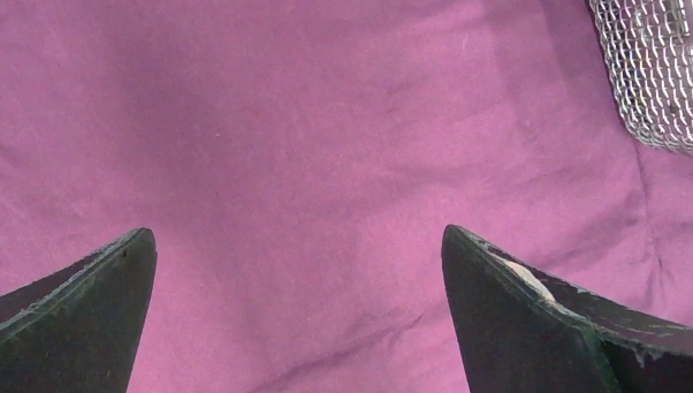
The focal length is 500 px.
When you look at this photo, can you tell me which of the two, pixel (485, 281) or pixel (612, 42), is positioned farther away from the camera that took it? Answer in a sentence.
Of pixel (485, 281) and pixel (612, 42), the more remote from the camera is pixel (612, 42).
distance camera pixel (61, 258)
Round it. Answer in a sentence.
The depth of pixel (61, 258) is 0.23 m.
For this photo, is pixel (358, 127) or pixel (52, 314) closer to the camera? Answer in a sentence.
Looking at pixel (358, 127) and pixel (52, 314), what sits nearer the lens is pixel (52, 314).
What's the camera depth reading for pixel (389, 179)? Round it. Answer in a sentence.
The camera is separated from pixel (389, 179) by 0.26 m.
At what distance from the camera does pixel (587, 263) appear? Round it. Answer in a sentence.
The range from the camera to pixel (587, 263) is 0.31 m.
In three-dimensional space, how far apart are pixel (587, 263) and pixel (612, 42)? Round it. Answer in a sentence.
The straight-line distance between pixel (587, 263) and pixel (612, 42) is 0.13 m.
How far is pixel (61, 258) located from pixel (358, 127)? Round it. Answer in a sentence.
A string stretched from pixel (61, 258) to pixel (358, 127) would measure 0.16 m.
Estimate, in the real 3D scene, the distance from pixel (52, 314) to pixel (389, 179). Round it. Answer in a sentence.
Measured in 3D, the distance from pixel (52, 314) to pixel (389, 179) is 0.20 m.
